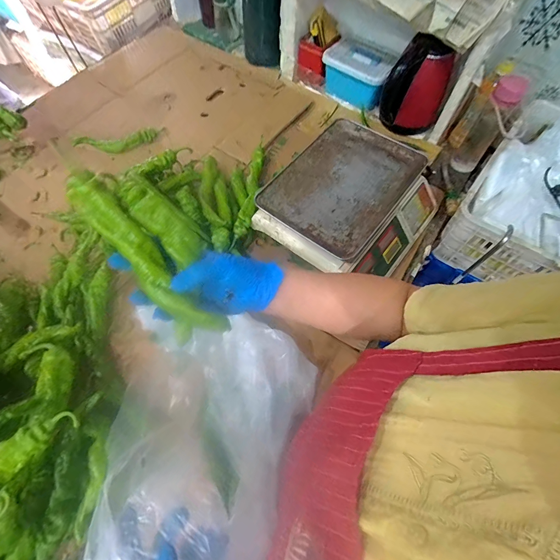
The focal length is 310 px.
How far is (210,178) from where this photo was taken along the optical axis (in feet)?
2.39

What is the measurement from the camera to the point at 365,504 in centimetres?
23.3

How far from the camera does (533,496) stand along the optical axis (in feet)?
0.54

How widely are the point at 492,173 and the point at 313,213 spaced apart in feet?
1.22

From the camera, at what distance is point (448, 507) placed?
191 millimetres

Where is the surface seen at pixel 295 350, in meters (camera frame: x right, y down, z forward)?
(0.028, 0.124, 0.552)

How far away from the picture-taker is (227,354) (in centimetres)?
50.2

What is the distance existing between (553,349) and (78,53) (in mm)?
1601

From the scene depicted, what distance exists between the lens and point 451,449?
0.704 feet

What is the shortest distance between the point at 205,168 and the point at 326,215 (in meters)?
0.32

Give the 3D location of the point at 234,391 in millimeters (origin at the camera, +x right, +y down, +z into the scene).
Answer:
(-72, 178, 497)

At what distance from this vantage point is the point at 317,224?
61.8cm

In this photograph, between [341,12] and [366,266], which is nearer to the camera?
[366,266]

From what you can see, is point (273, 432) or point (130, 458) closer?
point (130, 458)

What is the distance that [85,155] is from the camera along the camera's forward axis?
2.652 feet

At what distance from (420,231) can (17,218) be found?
95.2 centimetres

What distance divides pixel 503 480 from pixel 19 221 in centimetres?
96.2

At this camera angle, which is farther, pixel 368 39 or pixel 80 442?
pixel 368 39

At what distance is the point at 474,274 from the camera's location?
727 mm

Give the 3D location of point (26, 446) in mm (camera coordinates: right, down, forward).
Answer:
(-319, 210, 392)

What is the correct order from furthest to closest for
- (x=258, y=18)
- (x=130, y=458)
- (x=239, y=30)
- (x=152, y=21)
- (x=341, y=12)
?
(x=152, y=21), (x=239, y=30), (x=258, y=18), (x=341, y=12), (x=130, y=458)

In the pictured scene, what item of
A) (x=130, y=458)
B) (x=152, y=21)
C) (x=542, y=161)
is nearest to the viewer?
(x=130, y=458)

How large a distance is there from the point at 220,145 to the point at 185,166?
0.14m
